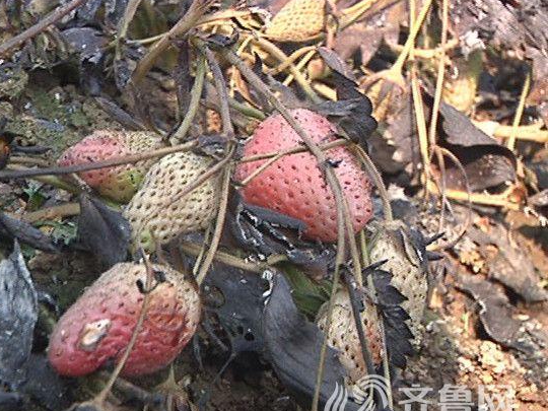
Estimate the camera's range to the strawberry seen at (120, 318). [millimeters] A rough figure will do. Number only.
363
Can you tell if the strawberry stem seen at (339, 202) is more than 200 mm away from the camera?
yes
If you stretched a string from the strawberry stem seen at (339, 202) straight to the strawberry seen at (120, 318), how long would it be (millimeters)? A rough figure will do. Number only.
72
